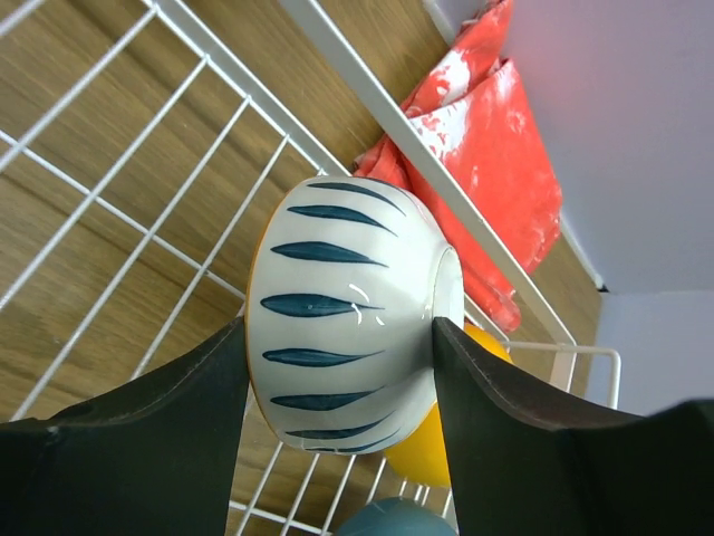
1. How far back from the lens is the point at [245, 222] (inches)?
10.3
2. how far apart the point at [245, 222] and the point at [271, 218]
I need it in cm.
12.3
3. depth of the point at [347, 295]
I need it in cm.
12.9
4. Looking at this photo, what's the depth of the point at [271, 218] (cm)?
14.5
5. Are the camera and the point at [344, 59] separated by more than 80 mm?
Yes
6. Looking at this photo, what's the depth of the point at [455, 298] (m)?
0.166
